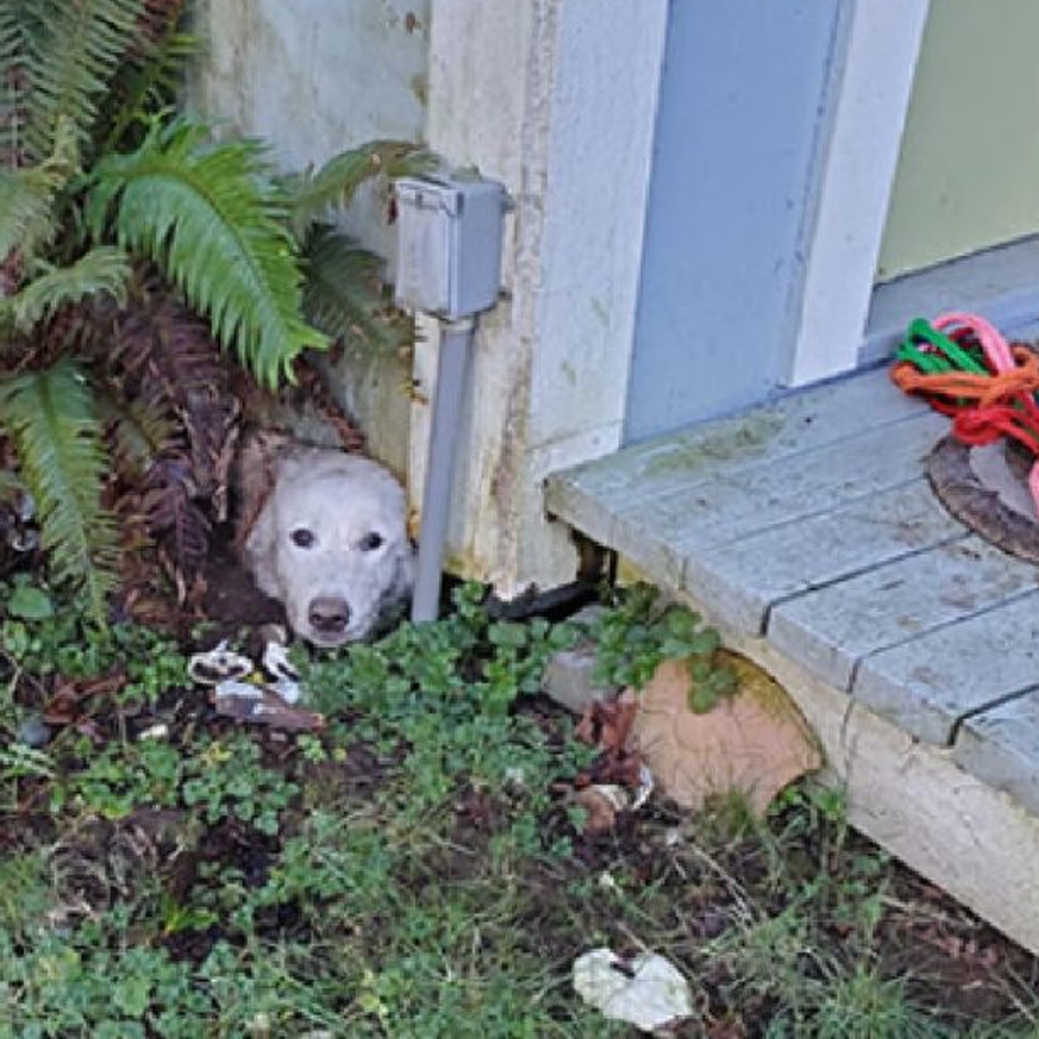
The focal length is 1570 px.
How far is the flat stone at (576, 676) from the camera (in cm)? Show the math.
Opposite edges: (542, 688), (611, 688)
Physical span ≈ 12.0 cm
Span in pixels = 611 - 542 = 69 px
Depth = focal length * physical span / span in pixels = 1570 * 12.0 / 69 = 273.0 cm
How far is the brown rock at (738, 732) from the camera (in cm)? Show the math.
Opposite edges: (631, 741), (818, 741)
Physical span ≈ 29.9 cm
Span in pixels = 818 - 631 = 187 px
Depth = focal length * physical span / span in pixels = 1570 * 29.9 / 187 = 251.0 cm
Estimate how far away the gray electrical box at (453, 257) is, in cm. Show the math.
Opposite edges: (452, 175), (452, 322)
Physical span ≈ 23.4 cm
Span in pixels = 322 - 175 = 147 px
Depth = focal length * physical span / span in pixels = 1570 * 23.4 / 147 = 249.9 cm
